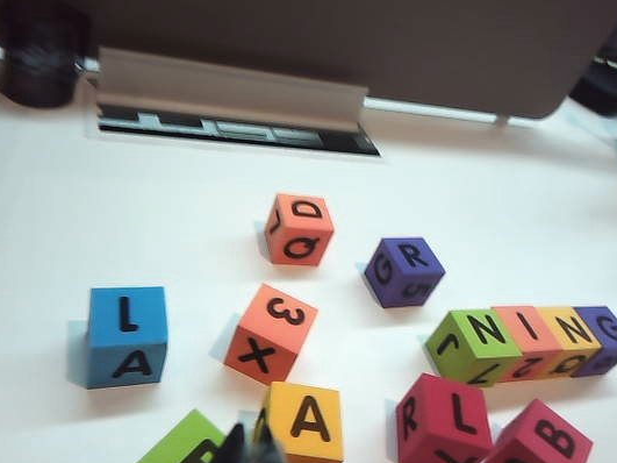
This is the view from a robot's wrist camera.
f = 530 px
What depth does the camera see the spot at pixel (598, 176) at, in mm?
934mm.
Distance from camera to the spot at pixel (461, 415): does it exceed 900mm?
no
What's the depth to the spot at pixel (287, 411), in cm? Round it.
Maybe 35cm.
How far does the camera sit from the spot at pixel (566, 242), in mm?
Somewhere near 725mm.
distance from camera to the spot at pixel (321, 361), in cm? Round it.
Looks like 45cm.
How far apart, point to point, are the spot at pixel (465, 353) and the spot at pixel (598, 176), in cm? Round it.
Somewhere around 64cm.
